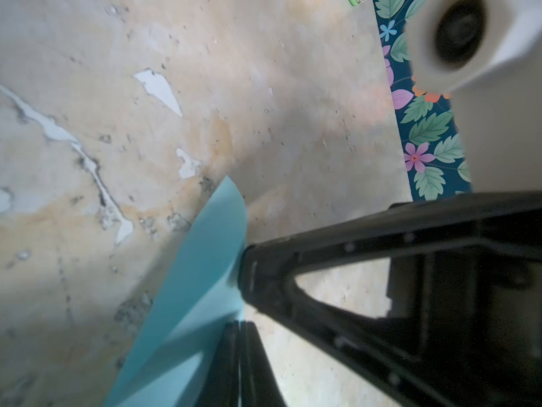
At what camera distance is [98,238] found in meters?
0.064

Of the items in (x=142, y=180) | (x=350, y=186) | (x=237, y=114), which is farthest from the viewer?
(x=350, y=186)

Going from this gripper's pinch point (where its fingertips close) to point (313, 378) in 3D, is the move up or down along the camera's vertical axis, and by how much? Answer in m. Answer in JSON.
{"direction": "down", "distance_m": 0.050}

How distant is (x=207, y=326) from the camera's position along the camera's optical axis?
0.283 ft

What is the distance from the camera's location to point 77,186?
0.203 ft

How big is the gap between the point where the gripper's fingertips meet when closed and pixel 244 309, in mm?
12

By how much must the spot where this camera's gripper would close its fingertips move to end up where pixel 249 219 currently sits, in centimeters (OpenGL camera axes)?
(0.0, 4.3, -2.2)

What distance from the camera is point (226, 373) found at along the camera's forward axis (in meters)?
0.065

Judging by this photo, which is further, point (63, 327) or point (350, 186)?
point (350, 186)

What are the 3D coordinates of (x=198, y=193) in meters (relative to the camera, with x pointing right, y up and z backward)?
(-0.032, 0.004, -0.095)

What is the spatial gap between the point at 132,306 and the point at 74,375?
0.81 inches

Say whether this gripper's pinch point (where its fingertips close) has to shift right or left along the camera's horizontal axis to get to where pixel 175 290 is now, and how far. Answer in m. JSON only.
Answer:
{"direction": "left", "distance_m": 0.024}

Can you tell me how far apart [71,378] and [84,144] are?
0.207 feet

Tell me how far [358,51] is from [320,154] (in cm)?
21.1

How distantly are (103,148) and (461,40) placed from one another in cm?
12.1

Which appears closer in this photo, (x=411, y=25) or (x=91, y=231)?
(x=91, y=231)

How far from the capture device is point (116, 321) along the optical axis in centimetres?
6.5

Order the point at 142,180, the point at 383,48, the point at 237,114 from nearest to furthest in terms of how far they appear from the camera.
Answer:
the point at 142,180, the point at 237,114, the point at 383,48

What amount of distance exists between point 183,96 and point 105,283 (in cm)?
7.5

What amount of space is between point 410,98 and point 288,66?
468 mm

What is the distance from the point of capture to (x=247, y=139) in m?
0.123

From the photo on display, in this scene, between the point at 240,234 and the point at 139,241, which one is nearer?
the point at 139,241

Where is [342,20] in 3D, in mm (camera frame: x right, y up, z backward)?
(84, 204, -283)

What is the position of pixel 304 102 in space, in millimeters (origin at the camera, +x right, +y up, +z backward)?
(25, 74, -181)

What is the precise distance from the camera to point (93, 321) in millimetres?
61

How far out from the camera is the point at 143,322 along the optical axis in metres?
0.071

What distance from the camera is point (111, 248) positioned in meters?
0.067
